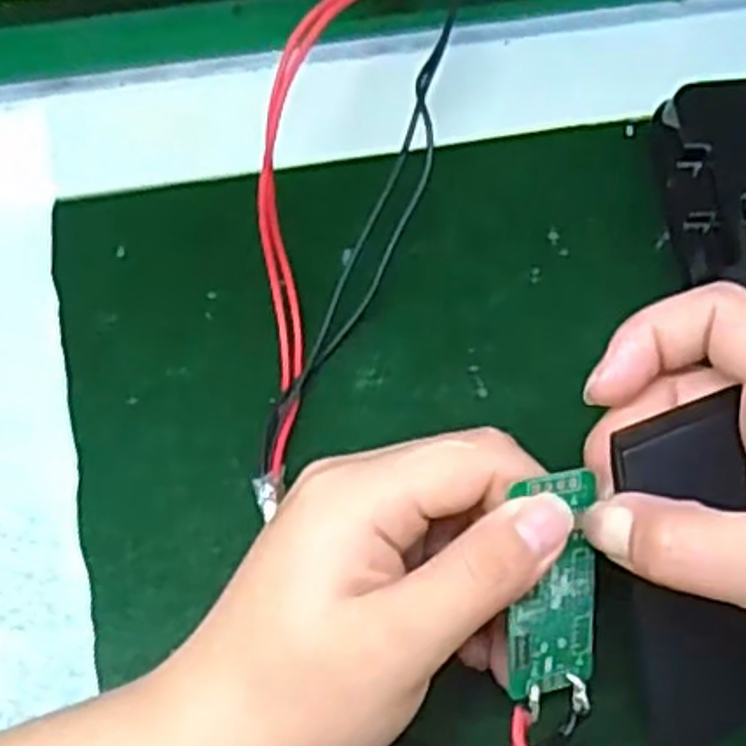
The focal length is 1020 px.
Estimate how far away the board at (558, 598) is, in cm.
24.6
